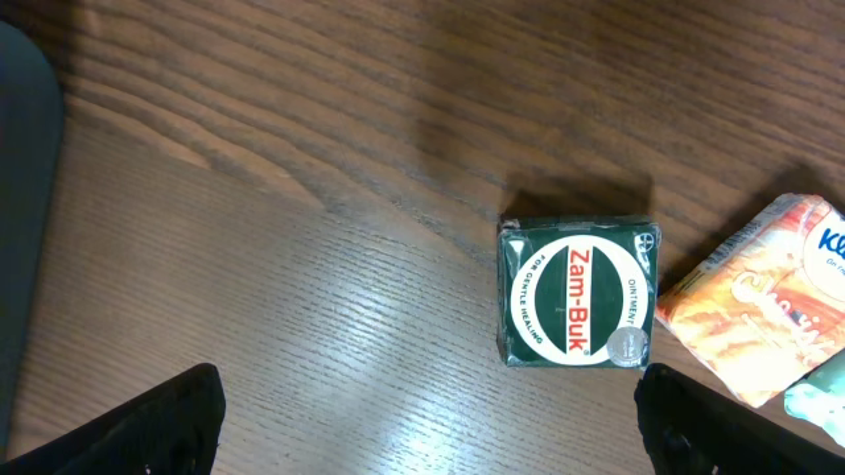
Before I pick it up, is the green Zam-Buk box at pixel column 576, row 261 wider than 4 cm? yes
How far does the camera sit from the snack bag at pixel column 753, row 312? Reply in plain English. The camera is 16.6 cm from the snack bag at pixel column 753, row 312.
